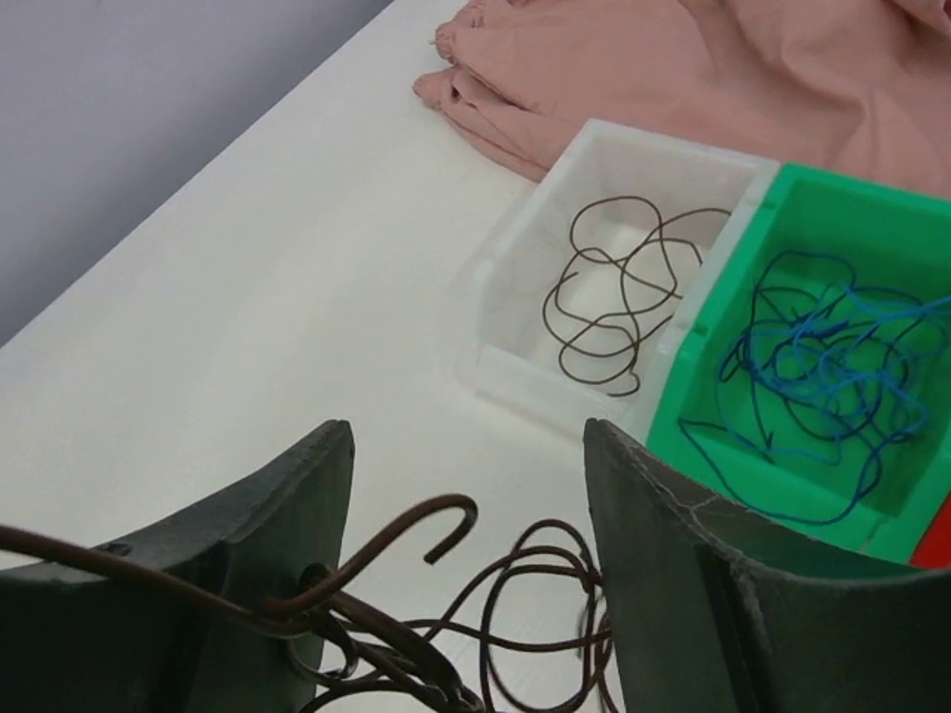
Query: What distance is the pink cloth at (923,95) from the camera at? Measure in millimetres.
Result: ~444 mm
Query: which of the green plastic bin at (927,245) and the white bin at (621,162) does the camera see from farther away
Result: the white bin
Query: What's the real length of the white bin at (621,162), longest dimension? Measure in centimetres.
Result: ~18.6 cm
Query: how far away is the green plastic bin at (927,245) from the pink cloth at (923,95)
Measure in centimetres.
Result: ~18.6 cm
